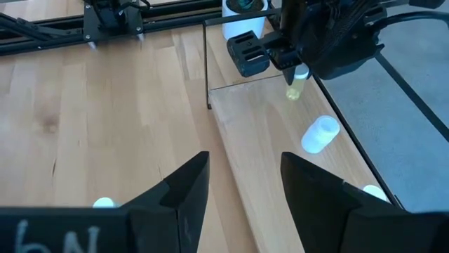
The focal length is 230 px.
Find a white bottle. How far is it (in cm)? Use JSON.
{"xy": [321, 132], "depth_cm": 30.1}
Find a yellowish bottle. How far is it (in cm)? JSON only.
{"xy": [295, 88], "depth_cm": 35.2}
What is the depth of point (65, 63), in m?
0.48
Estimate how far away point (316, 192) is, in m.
0.07
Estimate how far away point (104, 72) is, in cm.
46.9
